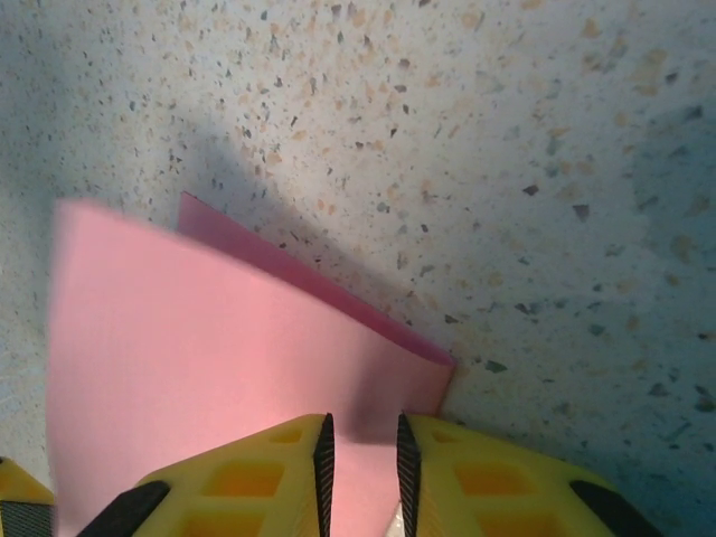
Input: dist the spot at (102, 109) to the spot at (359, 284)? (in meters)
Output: about 0.126 metres
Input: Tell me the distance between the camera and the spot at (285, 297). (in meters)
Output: about 0.114 metres
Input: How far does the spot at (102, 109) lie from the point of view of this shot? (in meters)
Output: about 0.156 metres
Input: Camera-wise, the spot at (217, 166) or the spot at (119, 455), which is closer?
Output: the spot at (217, 166)
